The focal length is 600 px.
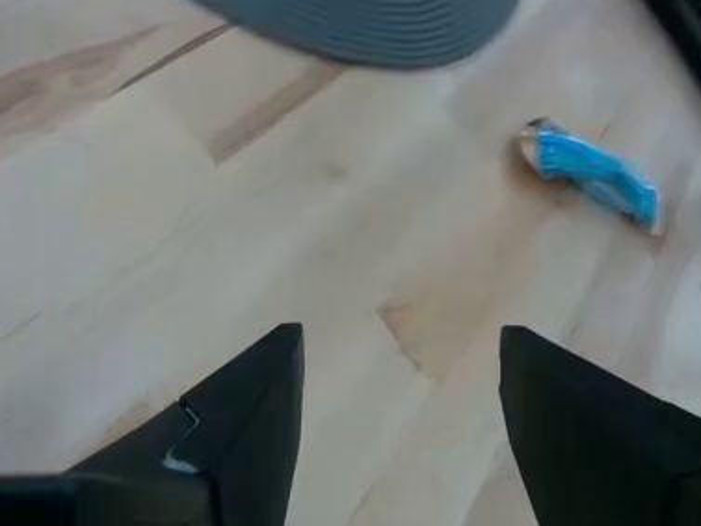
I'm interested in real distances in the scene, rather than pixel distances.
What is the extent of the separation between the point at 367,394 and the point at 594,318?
168 millimetres

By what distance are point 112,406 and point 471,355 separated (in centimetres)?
16.2

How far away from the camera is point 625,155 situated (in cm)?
42.0

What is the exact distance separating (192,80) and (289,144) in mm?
47

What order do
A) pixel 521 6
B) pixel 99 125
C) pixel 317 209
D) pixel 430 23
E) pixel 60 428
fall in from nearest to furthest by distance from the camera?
pixel 60 428, pixel 99 125, pixel 317 209, pixel 430 23, pixel 521 6

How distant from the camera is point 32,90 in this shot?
20.2 centimetres

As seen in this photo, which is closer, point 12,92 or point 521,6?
point 12,92

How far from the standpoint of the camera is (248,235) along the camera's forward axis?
234 millimetres

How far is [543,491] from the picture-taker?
88 millimetres

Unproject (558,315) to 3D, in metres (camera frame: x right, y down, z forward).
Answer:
(0.114, 0.028, 0.330)

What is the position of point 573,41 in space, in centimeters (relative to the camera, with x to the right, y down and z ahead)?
(15.9, -15.8, 42.3)

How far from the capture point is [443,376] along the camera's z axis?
271mm

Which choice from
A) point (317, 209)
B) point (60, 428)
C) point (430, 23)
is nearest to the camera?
point (60, 428)

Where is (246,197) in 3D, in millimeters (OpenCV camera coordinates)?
(-41, -26, 238)

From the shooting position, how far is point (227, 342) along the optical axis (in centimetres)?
21.8

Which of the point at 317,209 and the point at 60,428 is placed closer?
the point at 60,428

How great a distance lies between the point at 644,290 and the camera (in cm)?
38.5

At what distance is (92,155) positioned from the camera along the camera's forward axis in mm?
208

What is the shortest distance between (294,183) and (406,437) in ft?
0.38

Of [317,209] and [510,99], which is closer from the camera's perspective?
[317,209]

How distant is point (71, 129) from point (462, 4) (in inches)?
9.76

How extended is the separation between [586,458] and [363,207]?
20.3cm

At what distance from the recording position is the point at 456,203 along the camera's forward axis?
307 mm
